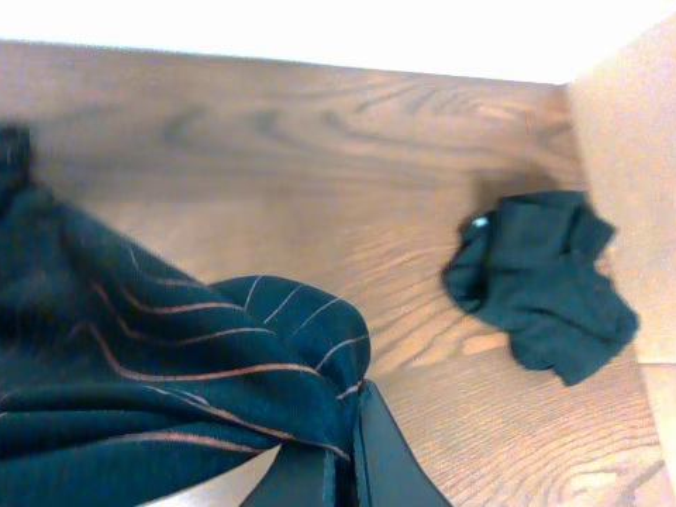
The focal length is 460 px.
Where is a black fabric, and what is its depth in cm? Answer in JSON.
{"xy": [524, 282], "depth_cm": 48.5}
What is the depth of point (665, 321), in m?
0.57
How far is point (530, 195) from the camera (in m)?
0.51
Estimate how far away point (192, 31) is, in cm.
43.7
